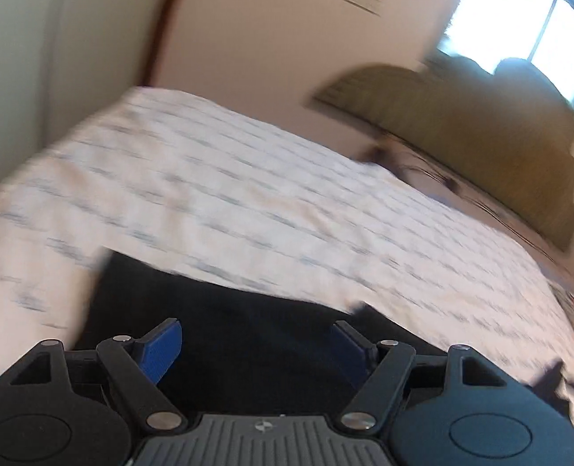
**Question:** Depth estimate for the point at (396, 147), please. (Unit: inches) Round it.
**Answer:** I'd say 55 inches.

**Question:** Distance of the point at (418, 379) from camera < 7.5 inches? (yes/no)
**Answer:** Yes

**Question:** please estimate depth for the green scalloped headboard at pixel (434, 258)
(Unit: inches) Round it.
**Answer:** I can't see the green scalloped headboard here.

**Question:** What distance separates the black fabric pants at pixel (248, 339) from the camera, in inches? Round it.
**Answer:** Close to 11 inches.

